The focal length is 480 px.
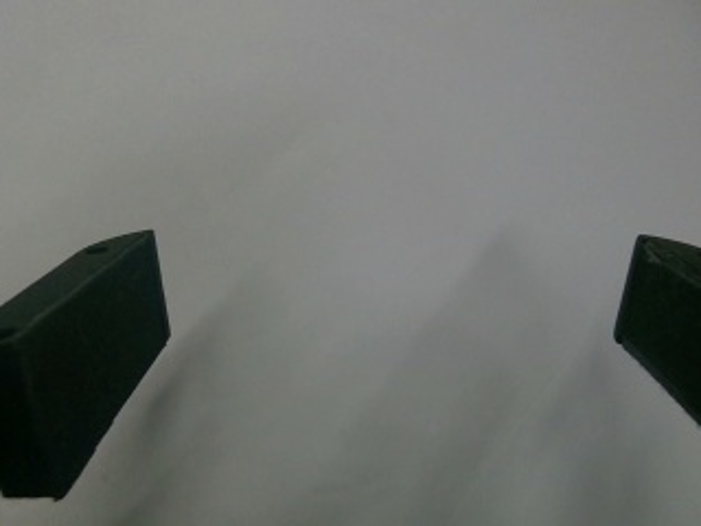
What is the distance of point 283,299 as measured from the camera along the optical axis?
0.396ft

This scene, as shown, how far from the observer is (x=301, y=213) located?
0.435 ft

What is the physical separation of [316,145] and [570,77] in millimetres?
95

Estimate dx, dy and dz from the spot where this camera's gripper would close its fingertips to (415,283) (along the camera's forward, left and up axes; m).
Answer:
(0.014, -0.004, 0.001)

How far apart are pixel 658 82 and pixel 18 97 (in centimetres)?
21.4

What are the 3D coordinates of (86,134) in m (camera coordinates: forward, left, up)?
(0.138, 0.076, 0.037)

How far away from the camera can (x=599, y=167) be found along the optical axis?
5.92 inches

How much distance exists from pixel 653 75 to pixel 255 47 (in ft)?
0.47

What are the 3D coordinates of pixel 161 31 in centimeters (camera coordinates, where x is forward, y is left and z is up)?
(15.7, 6.3, 7.7)

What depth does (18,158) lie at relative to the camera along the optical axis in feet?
0.43

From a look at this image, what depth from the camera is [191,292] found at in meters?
0.12

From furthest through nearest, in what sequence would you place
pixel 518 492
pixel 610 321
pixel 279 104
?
pixel 279 104
pixel 610 321
pixel 518 492

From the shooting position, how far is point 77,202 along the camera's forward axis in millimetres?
128

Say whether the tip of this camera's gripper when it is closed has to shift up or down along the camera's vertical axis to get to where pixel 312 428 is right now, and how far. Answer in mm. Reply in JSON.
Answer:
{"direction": "down", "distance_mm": 31}

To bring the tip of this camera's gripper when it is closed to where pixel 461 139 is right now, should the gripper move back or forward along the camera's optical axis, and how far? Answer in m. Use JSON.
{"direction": "forward", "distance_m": 0.037}

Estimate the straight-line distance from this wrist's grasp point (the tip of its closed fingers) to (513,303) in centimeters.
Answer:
3.4

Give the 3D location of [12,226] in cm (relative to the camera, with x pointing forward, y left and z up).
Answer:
(12.3, 8.7, 0.9)

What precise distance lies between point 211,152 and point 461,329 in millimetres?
87

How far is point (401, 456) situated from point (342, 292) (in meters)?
0.04

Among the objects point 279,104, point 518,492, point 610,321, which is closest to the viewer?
point 518,492

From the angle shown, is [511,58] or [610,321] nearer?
[610,321]

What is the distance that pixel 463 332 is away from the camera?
0.12 metres

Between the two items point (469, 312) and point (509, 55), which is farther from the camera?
point (509, 55)

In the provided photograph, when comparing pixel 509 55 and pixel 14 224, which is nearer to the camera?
pixel 14 224

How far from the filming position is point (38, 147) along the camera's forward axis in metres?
0.13

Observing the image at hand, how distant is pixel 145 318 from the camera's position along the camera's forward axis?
0.09 m

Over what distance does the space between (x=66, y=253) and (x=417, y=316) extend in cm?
9.0
